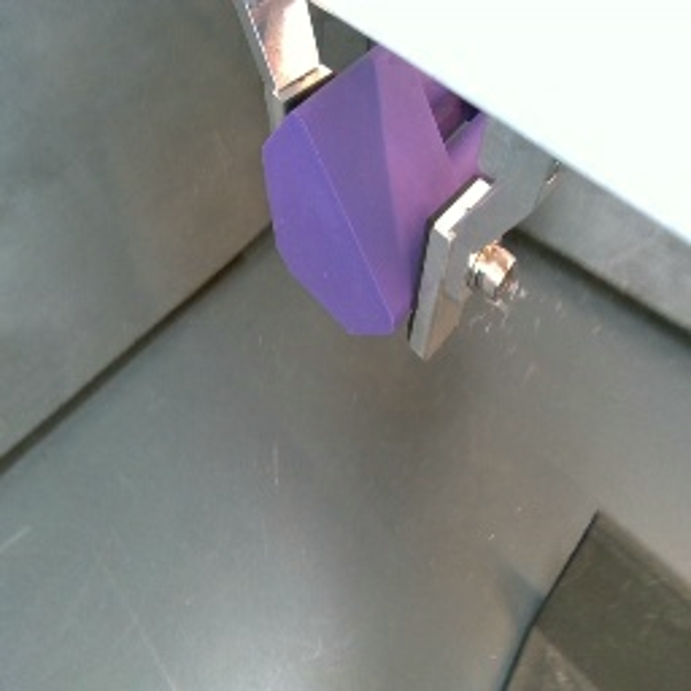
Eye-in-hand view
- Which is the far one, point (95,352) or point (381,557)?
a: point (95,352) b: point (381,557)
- a
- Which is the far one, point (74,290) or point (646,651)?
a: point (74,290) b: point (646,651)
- a
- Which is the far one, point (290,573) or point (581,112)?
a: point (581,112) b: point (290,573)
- b
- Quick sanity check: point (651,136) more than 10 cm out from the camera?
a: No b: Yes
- a
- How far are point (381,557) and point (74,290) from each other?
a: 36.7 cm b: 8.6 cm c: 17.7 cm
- c
